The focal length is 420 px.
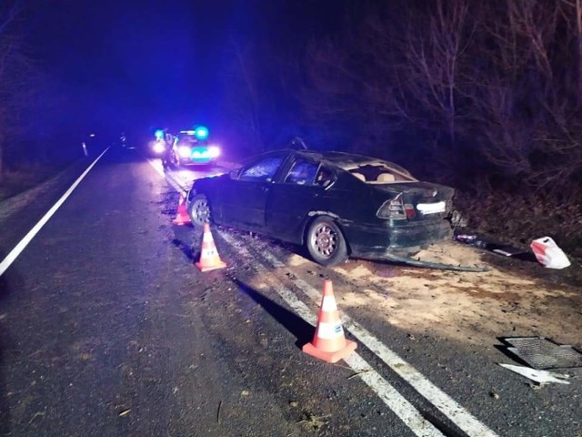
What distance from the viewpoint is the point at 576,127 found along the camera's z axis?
6.74 m

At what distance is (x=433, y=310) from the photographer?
13.6ft

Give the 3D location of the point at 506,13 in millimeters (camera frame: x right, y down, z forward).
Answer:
(3986, -3785, 7695)

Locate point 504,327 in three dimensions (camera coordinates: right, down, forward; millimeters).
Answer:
(1943, 990, 3799)

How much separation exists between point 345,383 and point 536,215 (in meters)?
5.73

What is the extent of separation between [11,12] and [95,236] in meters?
12.6

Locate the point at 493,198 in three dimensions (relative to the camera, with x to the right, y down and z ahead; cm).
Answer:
(404, -41, 832)

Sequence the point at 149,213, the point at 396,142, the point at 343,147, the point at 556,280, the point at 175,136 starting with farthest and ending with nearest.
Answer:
1. the point at 175,136
2. the point at 343,147
3. the point at 396,142
4. the point at 149,213
5. the point at 556,280

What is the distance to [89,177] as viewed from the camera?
18.3 m

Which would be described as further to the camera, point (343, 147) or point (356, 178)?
point (343, 147)

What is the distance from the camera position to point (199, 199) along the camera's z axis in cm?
785

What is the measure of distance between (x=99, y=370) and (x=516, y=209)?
7.14 meters

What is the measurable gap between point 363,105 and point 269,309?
10031 mm

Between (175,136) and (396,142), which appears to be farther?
(175,136)

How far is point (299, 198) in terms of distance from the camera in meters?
5.78

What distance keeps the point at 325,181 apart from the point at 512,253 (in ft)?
9.25

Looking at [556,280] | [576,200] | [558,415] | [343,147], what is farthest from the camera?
[343,147]

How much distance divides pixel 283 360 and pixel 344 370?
1.63ft

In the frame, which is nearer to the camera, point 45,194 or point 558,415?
point 558,415

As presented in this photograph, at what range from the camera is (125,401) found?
2.94 metres

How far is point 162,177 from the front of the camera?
1623cm

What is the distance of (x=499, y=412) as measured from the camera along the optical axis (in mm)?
2682

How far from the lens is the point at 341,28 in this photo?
14.5 metres
